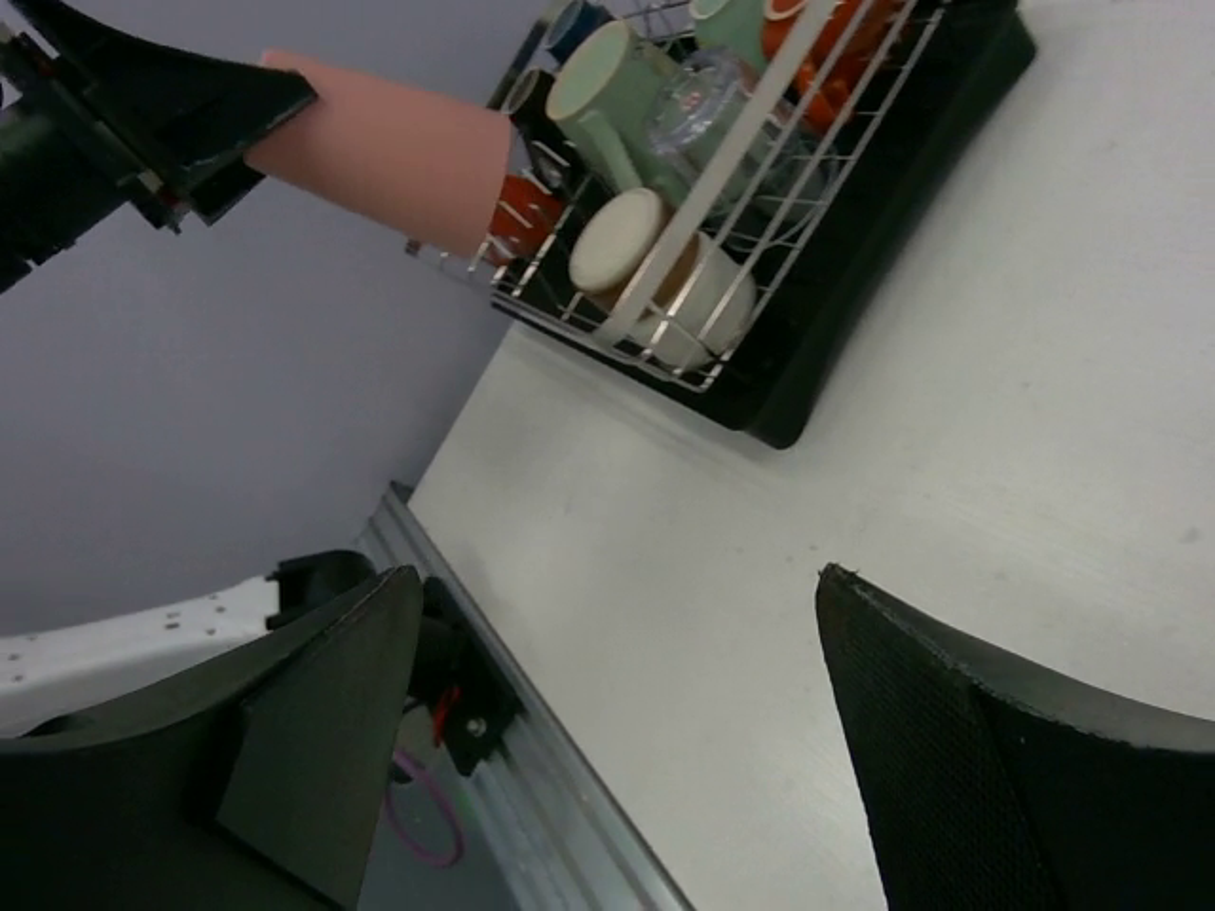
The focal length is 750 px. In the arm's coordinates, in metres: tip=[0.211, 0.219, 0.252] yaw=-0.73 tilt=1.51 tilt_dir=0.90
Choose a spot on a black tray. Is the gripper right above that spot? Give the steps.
Black tray: pixel (838, 302)
Spot straight below the gripper: (1057, 761)
Offset right in the image ≈ -0.025 m
Offset up in the image ≈ 0.244 m
Image right, in the arm's axes = (cos(yaw), sin(yaw)) = (cos(-0.73), sin(-0.73)) = (0.745, -0.667)
Image up, in the arm's axes = (-sin(yaw), cos(yaw)) = (0.667, 0.745)
Move = offset right * image right + offset up * image up = -0.025 * (0.745, -0.667) + 0.244 * (0.667, 0.745) = (0.144, 0.198) m
New position = tip + move = (0.211, 0.219) + (0.144, 0.198) = (0.355, 0.417) m
Length of the move = sqrt(0.144^2 + 0.198^2) = 0.245 m
Lined up (within 0.02 m)? 0.245 >= 0.02, so no
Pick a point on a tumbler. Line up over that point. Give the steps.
Tumbler: pixel (392, 148)
Spot straight below the gripper: (1057, 761)
Offset right in the image ≈ -0.148 m
Offset up in the image ≈ 0.289 m
Image right, in the arm's axes = (cos(yaw), sin(yaw)) = (cos(-0.73), sin(-0.73)) = (0.745, -0.667)
Image up, in the arm's axes = (-sin(yaw), cos(yaw)) = (0.667, 0.745)
Move = offset right * image right + offset up * image up = -0.148 * (0.745, -0.667) + 0.289 * (0.667, 0.745) = (0.083, 0.314) m
New position = tip + move = (0.211, 0.219) + (0.083, 0.314) = (0.294, 0.533) m
Length of the move = sqrt(0.083^2 + 0.314^2) = 0.325 m
Lined up to begin with (within 0.02 m)? 0.325 >= 0.02, so no
